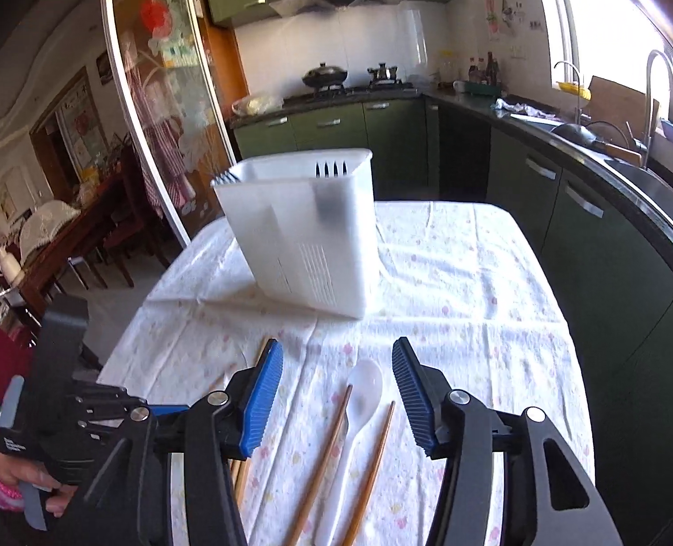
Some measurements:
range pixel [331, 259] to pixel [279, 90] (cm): 221.7
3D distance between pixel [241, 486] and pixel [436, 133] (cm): 168.4
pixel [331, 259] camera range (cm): 23.1
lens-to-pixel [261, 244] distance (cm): 25.4
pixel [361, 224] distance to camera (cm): 20.9
